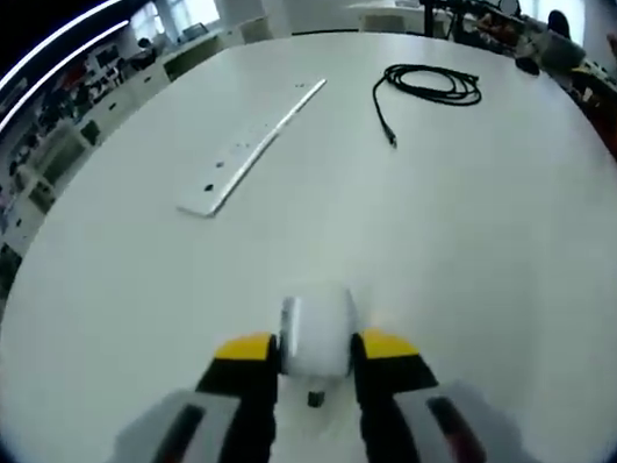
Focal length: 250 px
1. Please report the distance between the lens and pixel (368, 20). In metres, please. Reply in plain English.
Depth: 1.461 m.
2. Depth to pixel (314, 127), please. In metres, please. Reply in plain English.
Maybe 0.267 m.
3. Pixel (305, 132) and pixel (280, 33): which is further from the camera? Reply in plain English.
It would be pixel (280, 33).
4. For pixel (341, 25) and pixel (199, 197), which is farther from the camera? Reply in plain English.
Pixel (341, 25) is further away.
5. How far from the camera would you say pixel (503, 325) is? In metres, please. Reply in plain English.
Somewhere near 0.113 m.
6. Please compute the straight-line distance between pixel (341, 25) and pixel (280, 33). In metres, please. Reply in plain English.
It's about 1.403 m.
